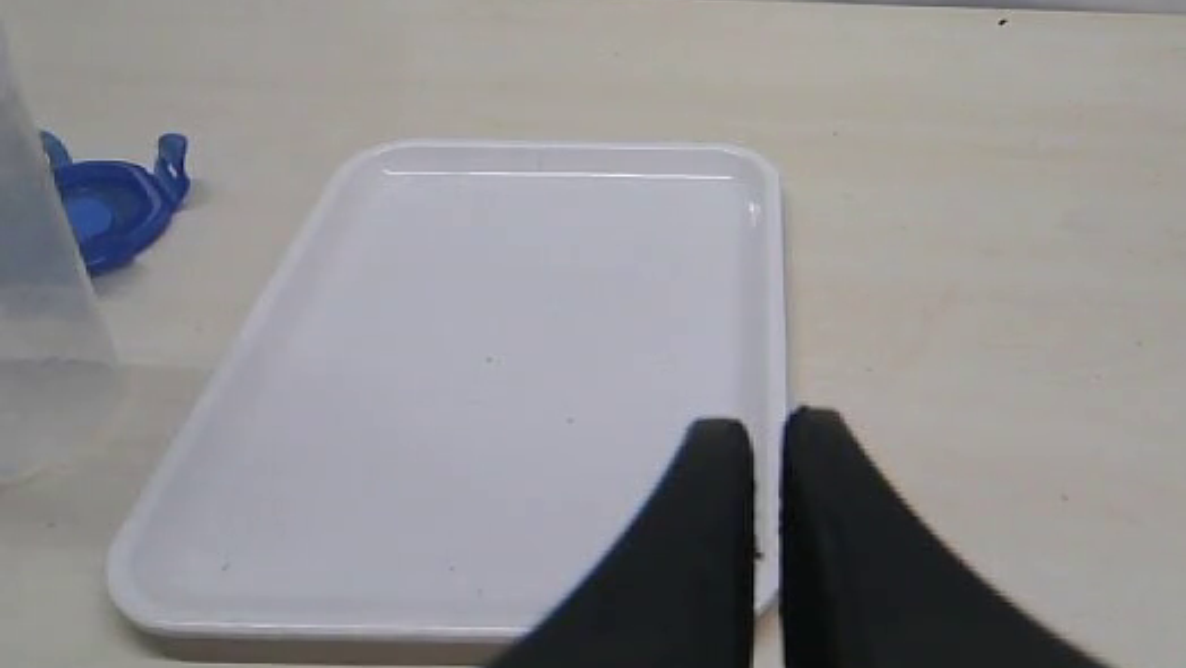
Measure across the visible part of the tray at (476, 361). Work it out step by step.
Real size ≈ 20.0 cm
Opposite edges: (206, 388), (786, 395)
Size in the image = √((786 − 206)² + (395 − 388)²) = 580 px
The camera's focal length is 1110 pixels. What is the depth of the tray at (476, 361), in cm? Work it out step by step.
Distance = focal length × real size / size in the image = 1110 × 20.0 / 580 = 38.3 cm
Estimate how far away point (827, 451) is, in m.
0.105
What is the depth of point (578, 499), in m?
0.363
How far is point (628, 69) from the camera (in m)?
0.630
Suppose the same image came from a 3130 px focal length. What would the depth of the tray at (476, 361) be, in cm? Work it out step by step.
Distance = focal length × real size / size in the image = 3130 × 20.0 / 580 = 107.9 cm
